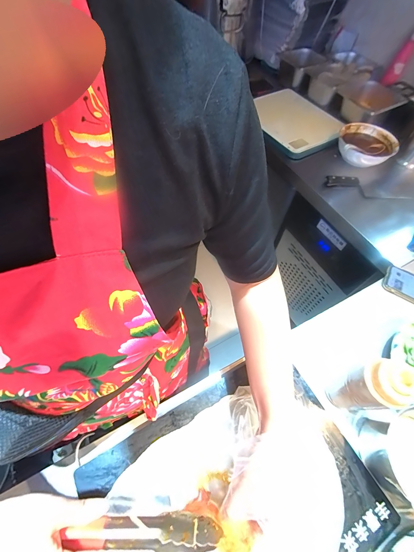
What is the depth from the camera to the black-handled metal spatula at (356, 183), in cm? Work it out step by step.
Edge pixels: (328, 175), (413, 199)
Actual size across the view ≈ 26.2 cm
Size in the image = √((413 - 328)² + (199 - 175)²) = 88 px
Focal length ≈ 250 px
Distance from the camera = focal length · actual size / size in the image = 250 · 26.2 / 88 = 74.4 cm
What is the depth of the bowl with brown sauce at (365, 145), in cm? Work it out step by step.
Edge pixels: (338, 145), (399, 145)
Actual size across the view ≈ 19.6 cm
Size in the image = 399 - 338 = 61 px
Distance from the camera = focal length · actual size / size in the image = 250 · 19.6 / 61 = 80.3 cm
